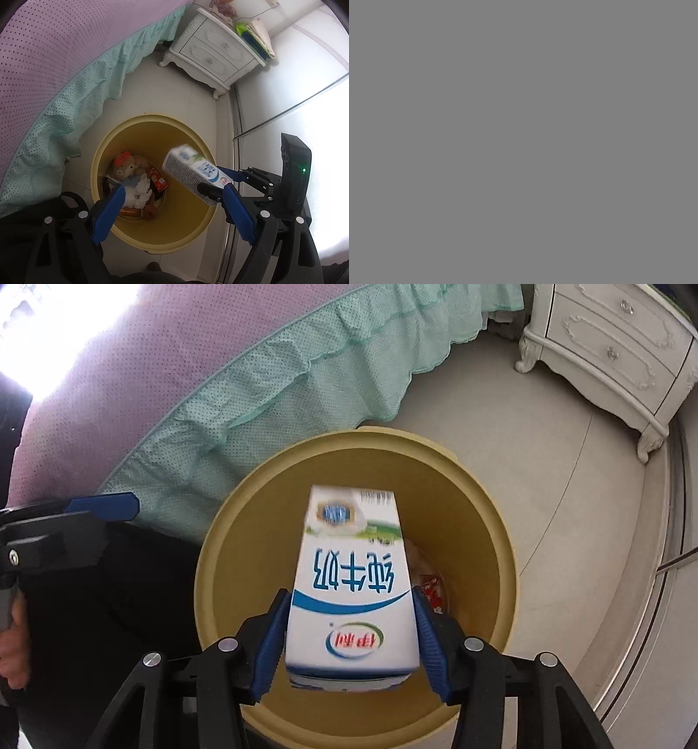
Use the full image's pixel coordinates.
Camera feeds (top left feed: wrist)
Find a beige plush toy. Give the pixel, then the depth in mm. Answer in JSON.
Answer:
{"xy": [124, 169], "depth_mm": 435}

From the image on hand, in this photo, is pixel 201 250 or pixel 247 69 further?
pixel 247 69

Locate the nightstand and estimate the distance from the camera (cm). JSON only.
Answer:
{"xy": [210, 53], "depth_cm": 67.3}

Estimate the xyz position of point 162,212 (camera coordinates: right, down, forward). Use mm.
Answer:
(-42, 242, 440)

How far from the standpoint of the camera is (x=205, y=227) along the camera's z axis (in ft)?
0.849

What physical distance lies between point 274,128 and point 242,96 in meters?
0.363

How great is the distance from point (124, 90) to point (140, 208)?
0.523m

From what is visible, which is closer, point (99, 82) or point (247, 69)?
point (99, 82)

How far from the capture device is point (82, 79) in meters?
0.175

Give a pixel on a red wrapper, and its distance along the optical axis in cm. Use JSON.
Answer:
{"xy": [157, 182], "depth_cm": 48.2}

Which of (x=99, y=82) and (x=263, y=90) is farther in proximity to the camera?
(x=263, y=90)

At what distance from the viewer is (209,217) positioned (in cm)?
27.9

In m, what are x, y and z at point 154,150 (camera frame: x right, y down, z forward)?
(-0.064, 0.026, 0.438)

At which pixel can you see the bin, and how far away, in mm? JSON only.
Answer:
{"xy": [155, 242], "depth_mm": 222}

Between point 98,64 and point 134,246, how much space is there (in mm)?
320

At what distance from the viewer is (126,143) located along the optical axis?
350mm

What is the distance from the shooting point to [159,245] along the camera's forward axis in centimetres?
20.3

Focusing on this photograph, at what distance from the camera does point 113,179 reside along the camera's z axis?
0.426 m

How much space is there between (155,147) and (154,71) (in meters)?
0.556

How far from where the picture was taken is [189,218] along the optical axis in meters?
0.318

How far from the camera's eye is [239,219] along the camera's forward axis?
0.245 feet
